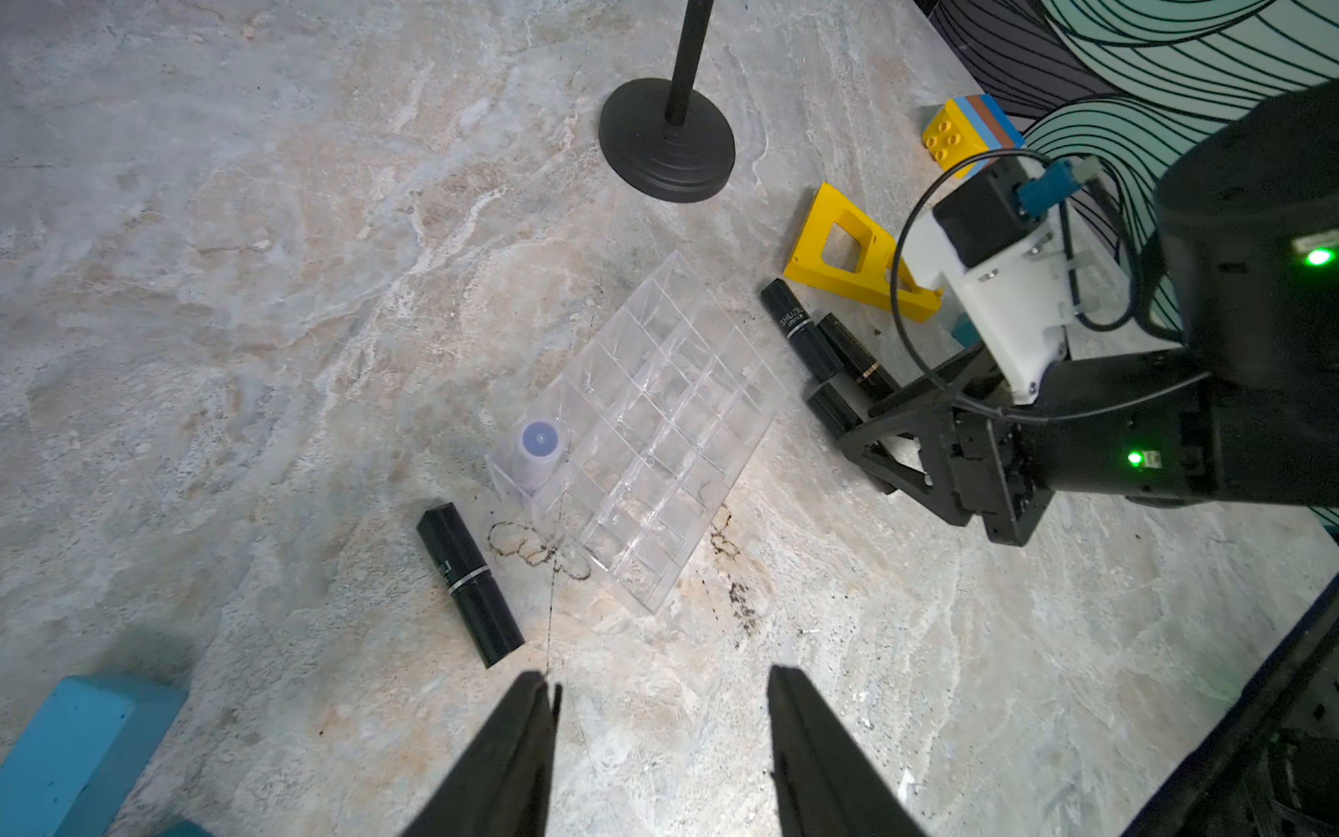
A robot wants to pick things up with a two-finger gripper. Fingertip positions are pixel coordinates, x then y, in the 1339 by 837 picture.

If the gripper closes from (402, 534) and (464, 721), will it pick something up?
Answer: No

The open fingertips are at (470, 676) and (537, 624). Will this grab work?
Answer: Yes

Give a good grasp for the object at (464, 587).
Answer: [[430, 609], [511, 557]]

